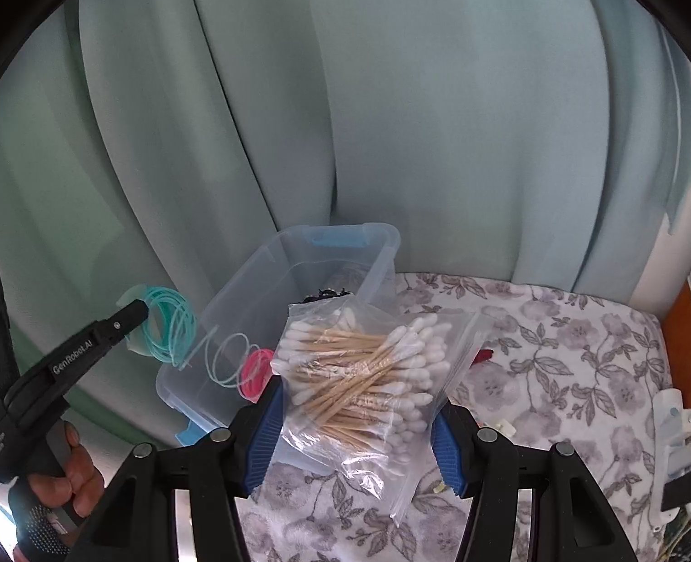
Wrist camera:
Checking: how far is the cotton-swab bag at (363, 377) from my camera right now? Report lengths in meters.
0.109m

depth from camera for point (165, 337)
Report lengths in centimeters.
20.0cm

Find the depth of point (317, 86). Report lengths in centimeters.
29.5cm

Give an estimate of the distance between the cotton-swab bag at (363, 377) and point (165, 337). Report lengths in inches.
7.4in

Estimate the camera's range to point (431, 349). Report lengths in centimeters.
10.8cm

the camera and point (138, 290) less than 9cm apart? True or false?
false

